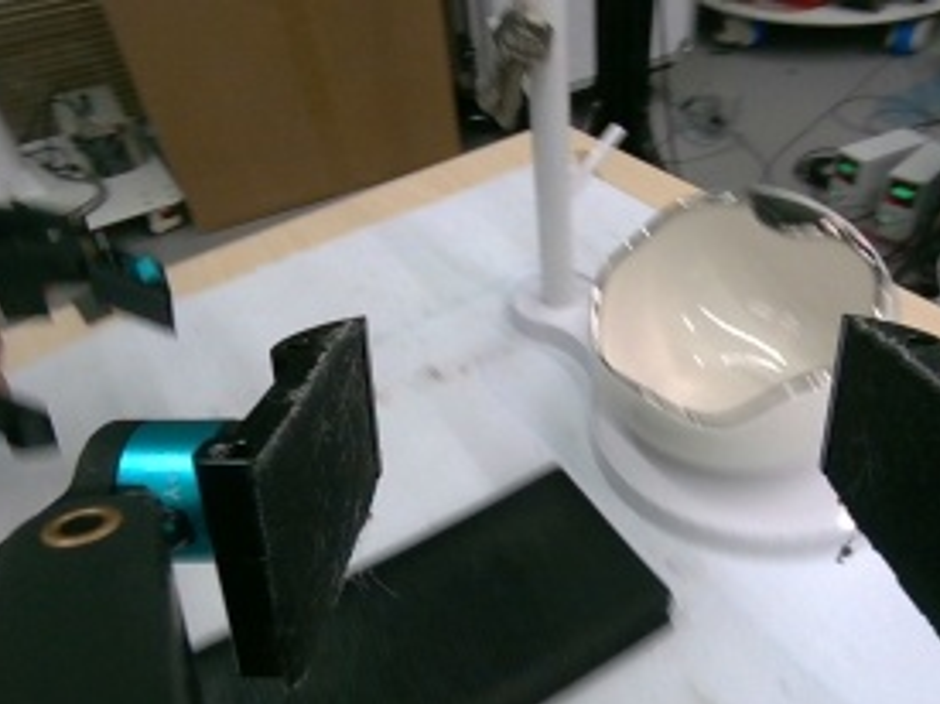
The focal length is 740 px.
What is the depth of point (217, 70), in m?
1.661
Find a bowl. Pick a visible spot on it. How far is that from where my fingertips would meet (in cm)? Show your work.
Where the fingertips would meet: at (601, 466), depth ~ 11.2 cm
Bowl: at (726, 288), depth ~ 37.9 cm
Ahead = object depth - fingertip depth = 37.9 - 11.2 = 26.7 cm
Right of the fingertips ~ 8.6 cm
Down from the fingertips ~ -7.1 cm
Total distance = sqrt(ahead**2 + right**2 + down**2) = sqrt(26.7**2 + 8.6**2 + (-7.1)**2) = 28.9 cm
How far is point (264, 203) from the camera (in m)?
1.891
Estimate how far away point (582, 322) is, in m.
0.441
